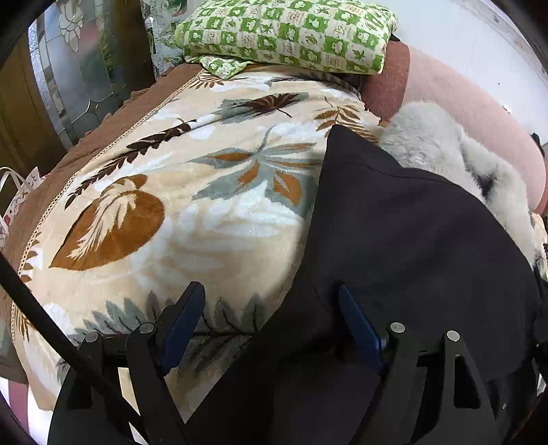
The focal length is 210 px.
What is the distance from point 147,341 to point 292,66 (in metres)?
0.516

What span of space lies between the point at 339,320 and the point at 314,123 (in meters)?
0.287

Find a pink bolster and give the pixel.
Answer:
(472, 113)

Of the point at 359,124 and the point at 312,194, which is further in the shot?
the point at 359,124

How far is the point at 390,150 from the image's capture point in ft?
0.748

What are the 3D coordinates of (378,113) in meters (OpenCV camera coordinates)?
(0.241, -0.265, 0.388)

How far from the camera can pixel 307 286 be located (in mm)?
129

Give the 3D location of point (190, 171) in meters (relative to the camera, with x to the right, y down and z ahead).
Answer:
(-0.089, -0.062, 0.211)

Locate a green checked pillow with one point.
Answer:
(290, 31)

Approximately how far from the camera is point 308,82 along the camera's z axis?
1.215ft

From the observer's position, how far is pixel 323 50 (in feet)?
0.939

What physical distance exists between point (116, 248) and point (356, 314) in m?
0.191

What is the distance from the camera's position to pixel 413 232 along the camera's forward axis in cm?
13.5

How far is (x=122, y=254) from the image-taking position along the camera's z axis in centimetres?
15.1

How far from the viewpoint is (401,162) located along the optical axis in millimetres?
206

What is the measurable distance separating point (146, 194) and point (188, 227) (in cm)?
6.0

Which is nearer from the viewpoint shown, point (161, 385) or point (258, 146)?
point (161, 385)

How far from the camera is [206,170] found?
217 mm

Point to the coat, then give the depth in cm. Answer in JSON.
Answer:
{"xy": [411, 239], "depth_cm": 13.3}

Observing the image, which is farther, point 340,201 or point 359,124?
point 359,124
